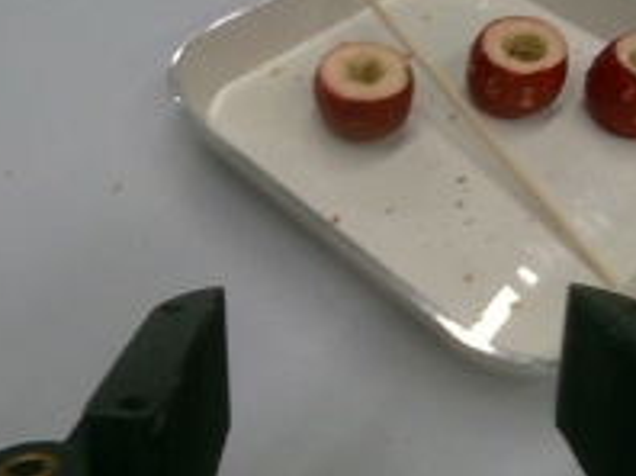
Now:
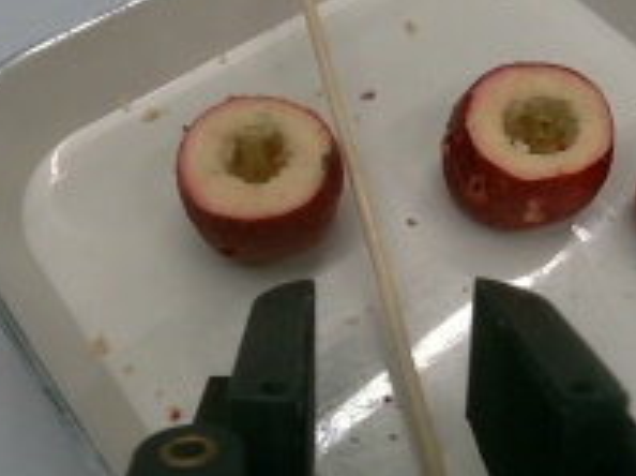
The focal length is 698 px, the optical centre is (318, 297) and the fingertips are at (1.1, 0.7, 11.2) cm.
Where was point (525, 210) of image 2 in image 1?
[522, 97]
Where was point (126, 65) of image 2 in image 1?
[258, 41]
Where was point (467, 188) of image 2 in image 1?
[487, 88]
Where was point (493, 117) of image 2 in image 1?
[497, 45]
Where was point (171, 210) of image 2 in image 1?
[302, 118]
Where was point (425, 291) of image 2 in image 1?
[469, 150]
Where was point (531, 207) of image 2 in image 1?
[526, 94]
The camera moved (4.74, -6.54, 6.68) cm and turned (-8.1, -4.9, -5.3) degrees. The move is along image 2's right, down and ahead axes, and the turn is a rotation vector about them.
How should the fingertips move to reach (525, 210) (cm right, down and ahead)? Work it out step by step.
Same point in image 1: (522, 97)
Lens distortion: small
Without the rotation = (522, 97) rotated by (8.1, 4.9, 5.3) degrees = (625, 1)
Shift in y = 1 - 210 = -209 px
Pixels from centre = 1 - 297 = -296 px
Depth = (focal length * move down - pixels from centre * move ahead) / shift = (698 * (-6.54) - (-296) * 6.68) / (-209) = (-4564.92 - (-1977.28)) / (-209) = -2587.64 / (-209) = 12.4 cm
Right of the camera = (x - centre x) * depth / focal length = (525 - 318) * 12.4 / 698 = 3.7 cm
Down from the camera = (y - centre y) * depth / focal length = (210 - 297) * 12.4 / 698 = -1.5 cm
Offset = (right, down, depth) - fingertips = (3.7, -1.5, 12.4) - (1.1, 0.7, 11.2) = (2.6, -2.2, 1.2) cm
If I closed now, would that point be between the fingertips? no
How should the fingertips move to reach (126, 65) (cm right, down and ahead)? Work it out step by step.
Same point in image 1: (258, 41)
Lens distortion: small
Without the rotation = (258, 41) rotated by (8.1, 4.9, 5.3) degrees = (346, -79)
Shift in x = 346 - 126 = 220 px
Pixels from centre = 346 - 318 = 28 px
Depth = (focal length * move right - pixels from centre * move ahead) / shift = (698 * 4.74 - 28 * 6.68) / 220 = (3308.52 - 187.04) / 220 = 3121.48 / 220 = 14.2 cm
Right of the camera = (x - centre x) * depth / focal length = (126 - 318) * 14.2 / 698 = -3.9 cm
Down from the camera = (y - centre y) * depth / focal length = (65 - 297) * 14.2 / 698 = -4.7 cm
Offset = (right, down, depth) - fingertips = (-3.9, -4.7, 14.2) - (1.1, 0.7, 11.2) = (-5.0, -5.4, 3.0) cm
If I closed now, would that point be between the fingertips? no
